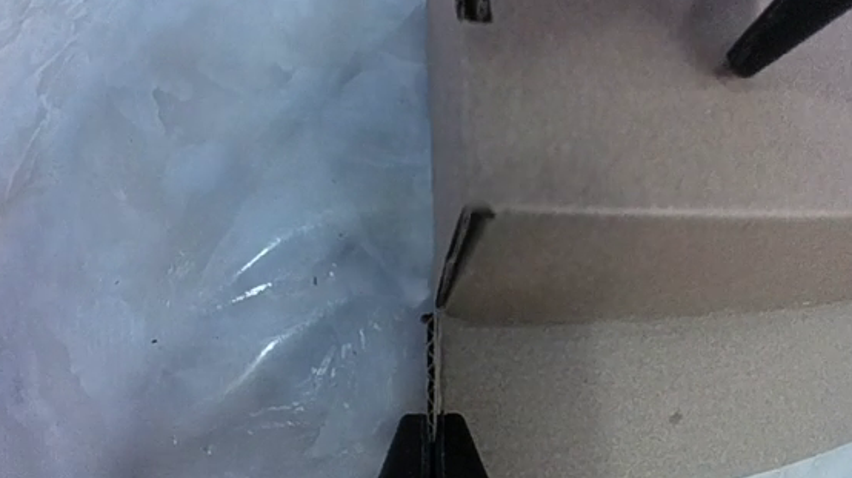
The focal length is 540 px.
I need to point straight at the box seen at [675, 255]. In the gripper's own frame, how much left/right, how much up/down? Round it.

right 0.04 metres / up 0.04 metres

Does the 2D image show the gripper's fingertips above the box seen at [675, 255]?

no

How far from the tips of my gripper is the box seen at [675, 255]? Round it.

0.06 metres

